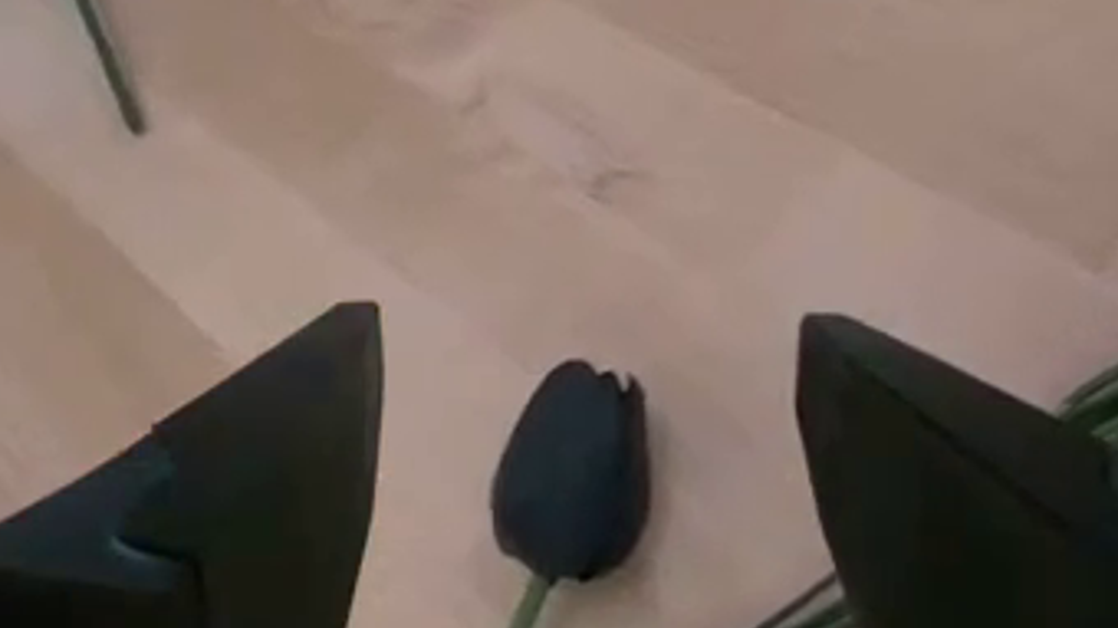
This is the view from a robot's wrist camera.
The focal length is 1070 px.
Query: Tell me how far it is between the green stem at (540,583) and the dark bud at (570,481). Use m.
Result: approx 0.028 meters
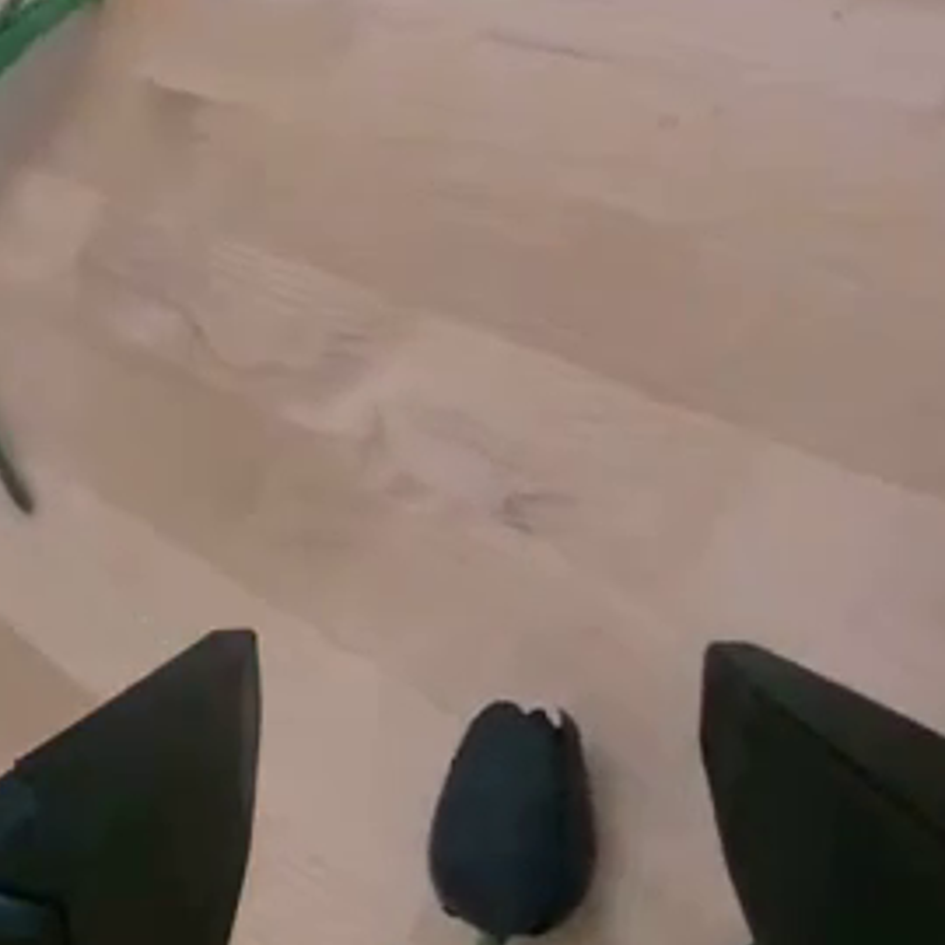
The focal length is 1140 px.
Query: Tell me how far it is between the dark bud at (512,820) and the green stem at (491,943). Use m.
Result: approx 0.030 meters
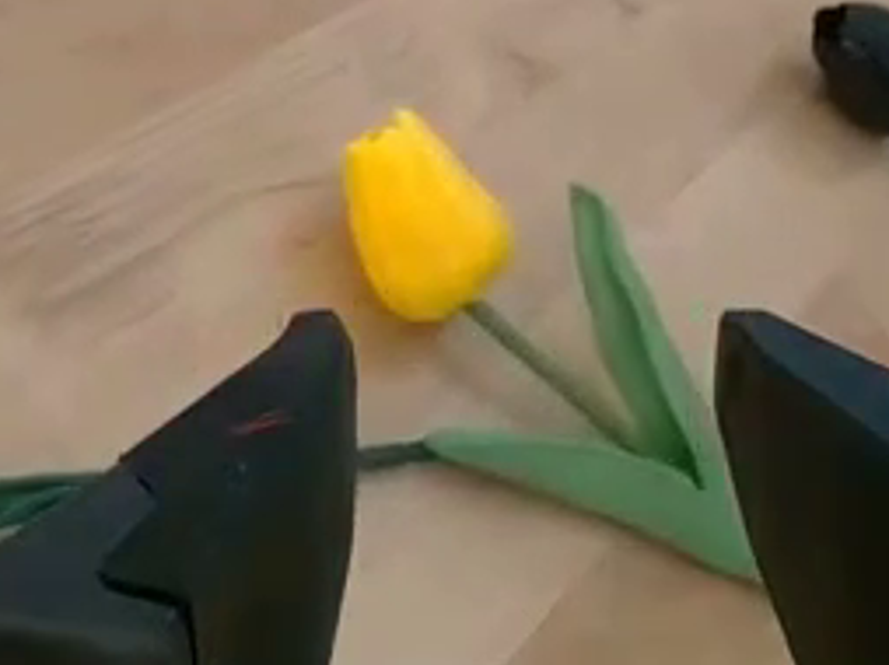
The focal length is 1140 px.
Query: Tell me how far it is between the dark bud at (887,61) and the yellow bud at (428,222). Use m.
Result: approx 0.171 meters
